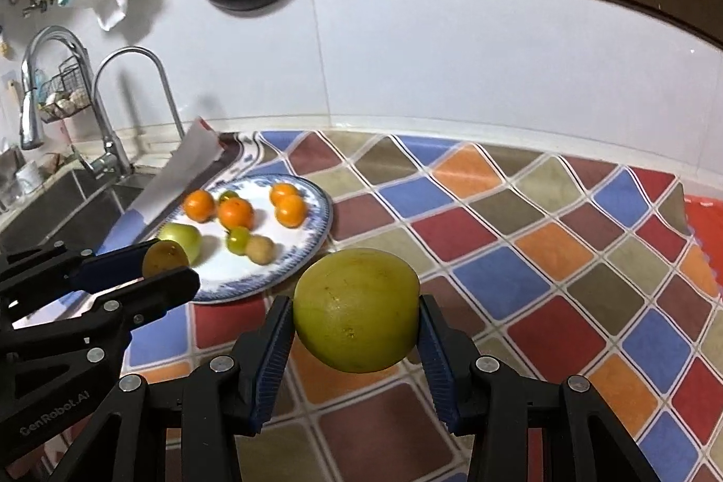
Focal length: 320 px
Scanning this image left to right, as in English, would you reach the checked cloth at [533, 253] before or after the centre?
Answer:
After
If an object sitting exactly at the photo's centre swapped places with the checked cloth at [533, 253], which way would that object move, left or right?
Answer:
Right
